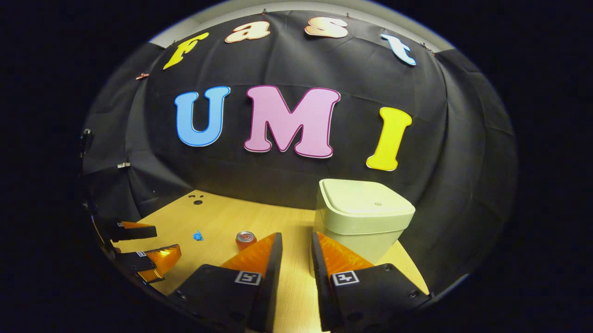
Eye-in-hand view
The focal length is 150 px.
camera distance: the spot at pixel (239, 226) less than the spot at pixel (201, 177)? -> yes
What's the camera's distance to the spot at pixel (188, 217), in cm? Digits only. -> 54.8
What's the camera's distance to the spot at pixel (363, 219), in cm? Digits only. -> 22.6
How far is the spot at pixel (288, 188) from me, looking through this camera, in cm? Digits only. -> 69.6
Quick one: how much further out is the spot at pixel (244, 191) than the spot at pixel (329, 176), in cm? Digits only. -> 12.4
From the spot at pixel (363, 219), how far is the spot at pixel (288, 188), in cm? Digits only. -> 49.5
